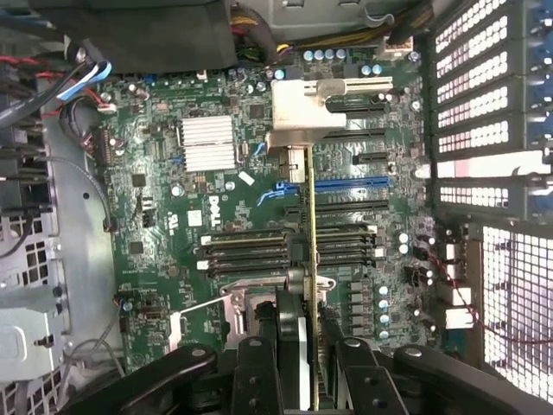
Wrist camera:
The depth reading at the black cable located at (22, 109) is 19.5cm.
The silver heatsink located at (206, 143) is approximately 4.4cm in width.
